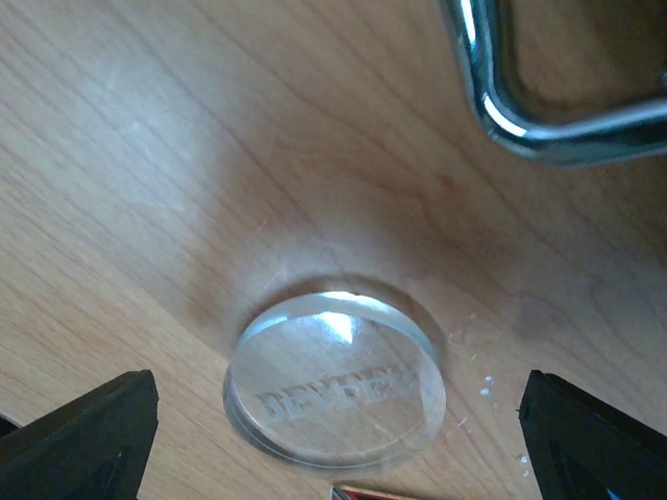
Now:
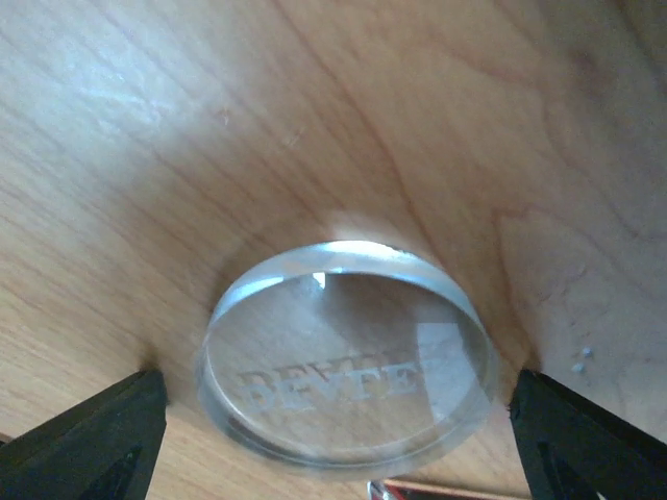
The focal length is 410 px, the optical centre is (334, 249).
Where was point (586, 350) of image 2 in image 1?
[488, 378]
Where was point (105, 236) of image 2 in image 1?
[134, 291]
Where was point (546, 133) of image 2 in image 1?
[428, 224]
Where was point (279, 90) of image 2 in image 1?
[250, 198]
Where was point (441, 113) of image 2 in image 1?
[356, 212]
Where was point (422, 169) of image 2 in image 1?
[348, 247]
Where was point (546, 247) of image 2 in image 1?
[442, 299]
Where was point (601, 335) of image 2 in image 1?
[497, 366]
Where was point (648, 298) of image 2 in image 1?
[526, 337]
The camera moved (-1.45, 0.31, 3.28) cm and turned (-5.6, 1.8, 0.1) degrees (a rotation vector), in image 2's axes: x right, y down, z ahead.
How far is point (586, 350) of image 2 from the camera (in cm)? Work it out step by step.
Same point in image 1: (488, 378)
Lens distortion: small
With the camera's turn undone = (488, 378) rotated by (5.6, -1.8, -0.1) degrees = (470, 334)
Shift in x = 470 - 586 = -116 px
Pixels from centre = 470 - 334 = 136 px
Depth = (focal length * move right - pixels from centre * move ahead) / shift = (410 * (-1.45) - 136 * 3.28) / (-116) = (-594.5 - 446.08) / (-116) = -1040.58 / (-116) = 9.0 cm
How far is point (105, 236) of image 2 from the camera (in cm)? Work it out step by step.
Same point in image 1: (134, 291)
Lens distortion: small
With the camera's turn undone = (134, 291) rotated by (5.6, -1.8, -0.1) degrees = (119, 251)
Shift in y = 251 - 236 = 15 px
Pixels from centre = 251 - 249 = 2 px
Depth = (focal length * move down - pixels from centre * move ahead) / shift = (410 * 0.31 - 2 * 3.28) / 15 = (127.1 - 6.56) / 15 = 120.54 / 15 = 8.0 cm
